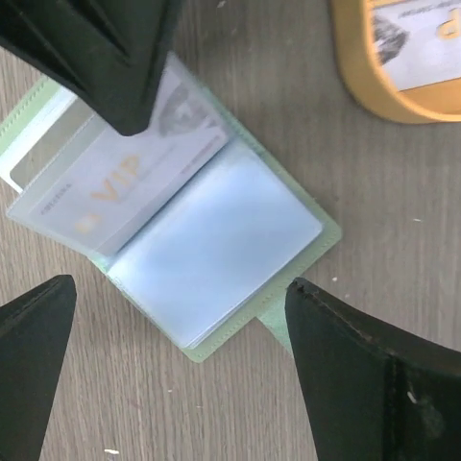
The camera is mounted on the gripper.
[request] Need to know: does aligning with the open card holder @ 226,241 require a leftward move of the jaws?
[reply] no
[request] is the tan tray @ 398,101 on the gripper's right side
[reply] yes
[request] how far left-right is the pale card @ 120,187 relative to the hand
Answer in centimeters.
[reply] left 2.6 cm
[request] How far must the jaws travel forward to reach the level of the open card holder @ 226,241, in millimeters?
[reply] 46 mm
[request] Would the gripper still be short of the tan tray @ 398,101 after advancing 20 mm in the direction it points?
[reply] yes
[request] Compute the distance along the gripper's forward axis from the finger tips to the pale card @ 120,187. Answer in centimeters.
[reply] 5.3 cm
